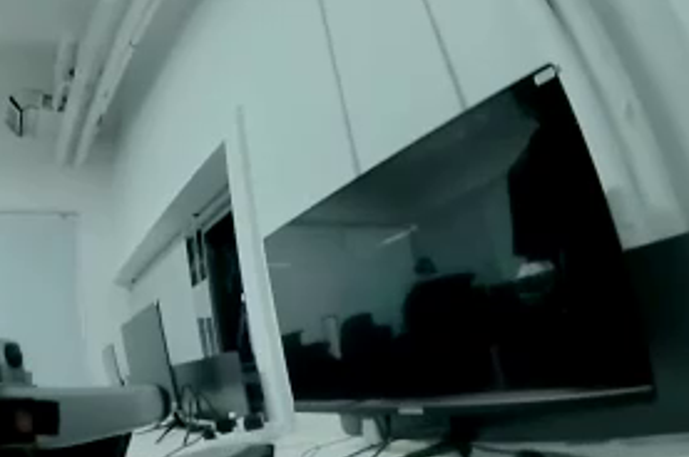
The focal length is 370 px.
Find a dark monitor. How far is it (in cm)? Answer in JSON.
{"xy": [463, 279], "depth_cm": 45.1}
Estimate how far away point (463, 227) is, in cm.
44.8
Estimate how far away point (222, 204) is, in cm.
164.7
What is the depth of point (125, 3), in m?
1.437
